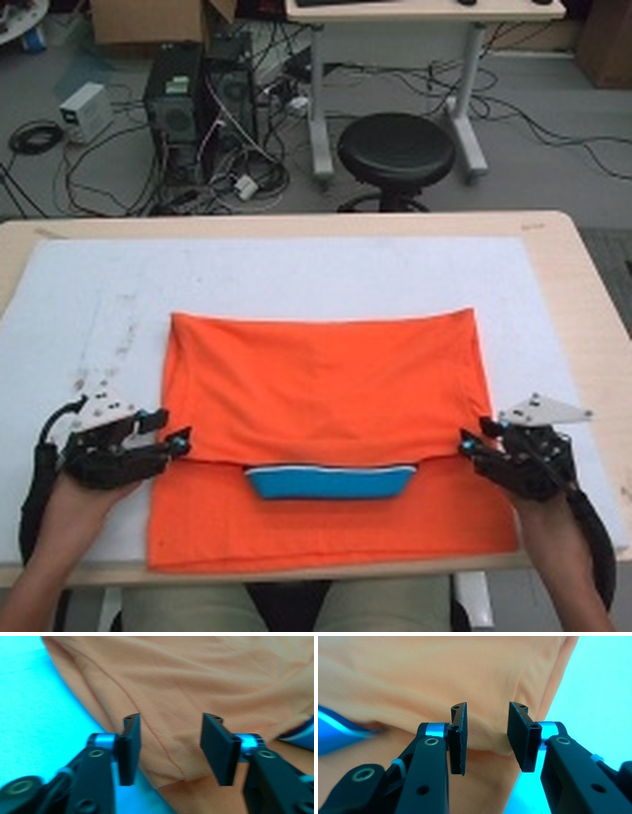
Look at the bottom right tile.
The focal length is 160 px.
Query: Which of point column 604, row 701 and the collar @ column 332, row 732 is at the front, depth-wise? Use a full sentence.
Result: Comparing how far point column 604, row 701 and the collar @ column 332, row 732 are from the camera, the nearer is the collar @ column 332, row 732.
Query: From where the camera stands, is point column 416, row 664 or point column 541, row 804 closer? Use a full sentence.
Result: In the comparison between point column 416, row 664 and point column 541, row 804, the closer to the camera is point column 541, row 804.
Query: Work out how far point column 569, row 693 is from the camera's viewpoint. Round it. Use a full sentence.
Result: The camera sees point column 569, row 693 at a depth of 15cm.
